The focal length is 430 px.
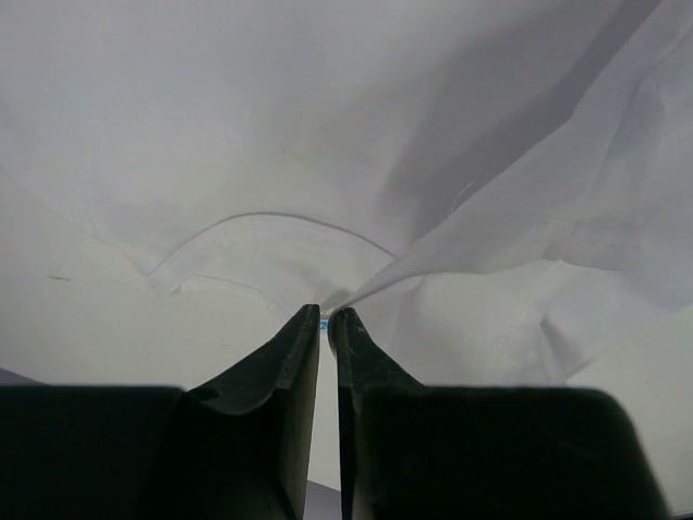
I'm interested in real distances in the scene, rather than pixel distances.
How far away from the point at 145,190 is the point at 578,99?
186 millimetres

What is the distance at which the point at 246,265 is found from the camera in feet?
0.754

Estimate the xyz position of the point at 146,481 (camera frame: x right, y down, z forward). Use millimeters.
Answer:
(-16, 18, 34)

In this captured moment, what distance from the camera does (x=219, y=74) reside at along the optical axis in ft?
0.519

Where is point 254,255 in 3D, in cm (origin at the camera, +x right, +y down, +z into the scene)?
(-4.8, -0.2, 22.3)

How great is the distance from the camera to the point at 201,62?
156 millimetres

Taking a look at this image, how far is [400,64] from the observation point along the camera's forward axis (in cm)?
14.5

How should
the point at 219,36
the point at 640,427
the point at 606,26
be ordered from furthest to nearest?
the point at 640,427 → the point at 219,36 → the point at 606,26

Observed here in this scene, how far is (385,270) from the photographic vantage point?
0.214 m

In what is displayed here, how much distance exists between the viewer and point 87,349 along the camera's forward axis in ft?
1.092

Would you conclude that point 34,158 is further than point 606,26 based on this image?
Yes

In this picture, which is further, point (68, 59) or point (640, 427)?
point (640, 427)

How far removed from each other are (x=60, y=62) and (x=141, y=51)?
0.037 m

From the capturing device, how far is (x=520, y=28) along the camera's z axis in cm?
13.1

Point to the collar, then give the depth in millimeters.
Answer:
(271, 232), 210 millimeters

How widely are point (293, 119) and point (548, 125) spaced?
9.3cm

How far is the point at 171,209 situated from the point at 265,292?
0.068m

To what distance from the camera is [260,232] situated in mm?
211
